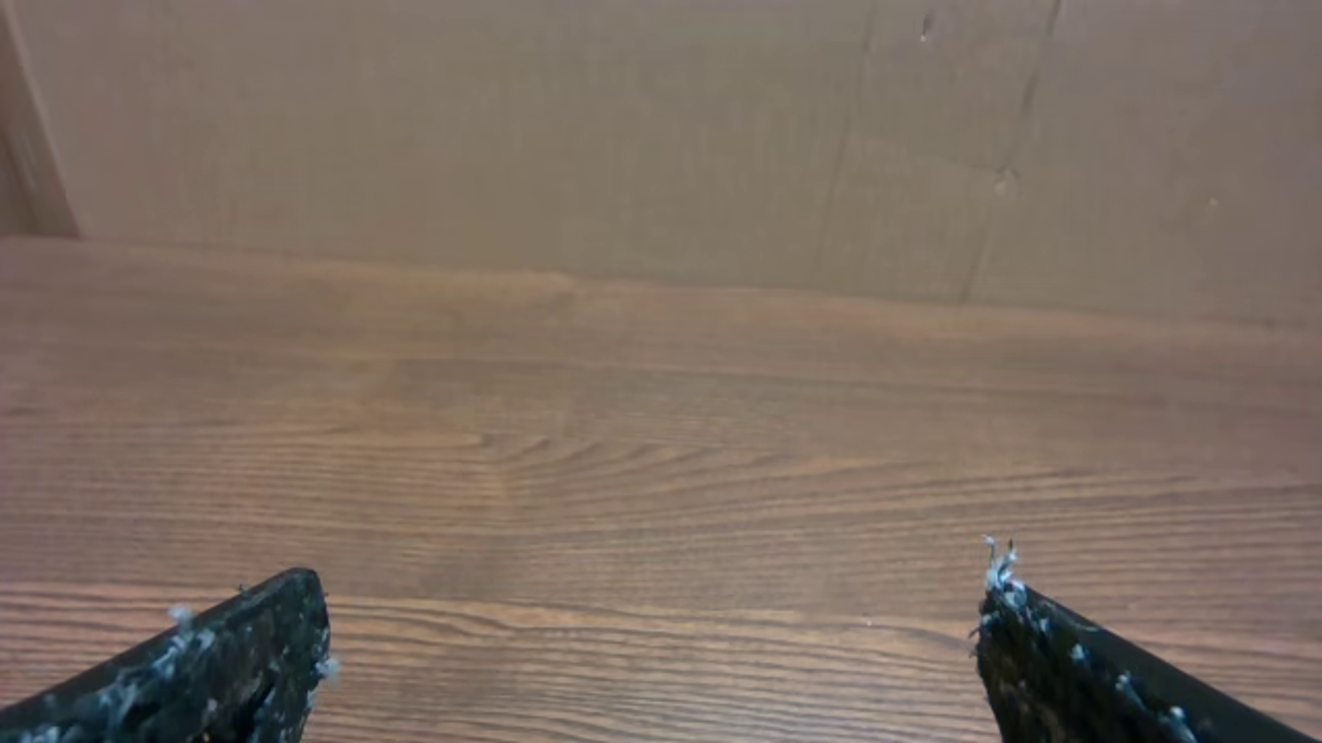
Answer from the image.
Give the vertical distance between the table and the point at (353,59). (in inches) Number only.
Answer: 6.5
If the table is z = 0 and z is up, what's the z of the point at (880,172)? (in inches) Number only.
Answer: 4.3
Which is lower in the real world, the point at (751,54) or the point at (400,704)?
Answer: point at (400,704)
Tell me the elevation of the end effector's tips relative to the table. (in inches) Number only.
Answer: 6.6
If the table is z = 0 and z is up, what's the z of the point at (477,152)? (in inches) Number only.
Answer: 4.0
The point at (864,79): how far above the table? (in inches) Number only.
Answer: 7.1
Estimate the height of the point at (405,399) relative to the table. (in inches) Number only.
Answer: 0.0
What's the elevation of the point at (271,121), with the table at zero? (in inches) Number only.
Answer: 4.5
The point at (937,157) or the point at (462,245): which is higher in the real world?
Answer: point at (937,157)
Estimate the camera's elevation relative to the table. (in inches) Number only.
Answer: 9.7
